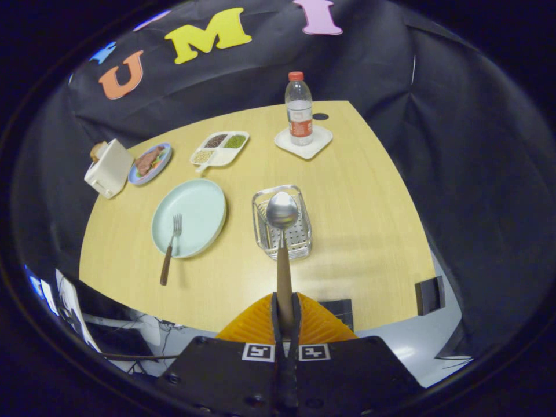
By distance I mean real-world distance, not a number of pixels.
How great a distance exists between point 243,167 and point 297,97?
0.24 meters

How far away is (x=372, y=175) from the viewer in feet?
1.24

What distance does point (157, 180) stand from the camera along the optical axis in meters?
0.51

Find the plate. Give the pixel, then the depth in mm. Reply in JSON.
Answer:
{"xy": [189, 217], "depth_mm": 402}

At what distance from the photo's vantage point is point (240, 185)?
0.43 metres

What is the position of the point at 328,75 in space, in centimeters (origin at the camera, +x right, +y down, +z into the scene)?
(19.5, -65.9, 57.1)

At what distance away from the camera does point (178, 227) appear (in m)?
0.39

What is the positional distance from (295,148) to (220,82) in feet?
1.80

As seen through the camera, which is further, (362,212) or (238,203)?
(238,203)

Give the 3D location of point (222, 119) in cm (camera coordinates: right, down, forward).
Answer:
(-22.9, -40.3, 63.9)

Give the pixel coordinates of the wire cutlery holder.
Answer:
[297,236]

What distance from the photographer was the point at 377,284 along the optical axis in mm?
260

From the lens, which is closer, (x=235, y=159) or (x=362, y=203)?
(x=362, y=203)

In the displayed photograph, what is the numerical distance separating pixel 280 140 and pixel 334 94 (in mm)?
476

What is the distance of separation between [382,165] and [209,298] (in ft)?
1.64

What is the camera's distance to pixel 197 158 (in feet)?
1.64

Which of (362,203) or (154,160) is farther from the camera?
(154,160)

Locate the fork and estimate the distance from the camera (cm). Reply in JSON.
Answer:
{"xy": [171, 248], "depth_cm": 33.0}

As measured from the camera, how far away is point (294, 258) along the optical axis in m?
0.31

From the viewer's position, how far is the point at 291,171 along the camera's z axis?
0.43 metres
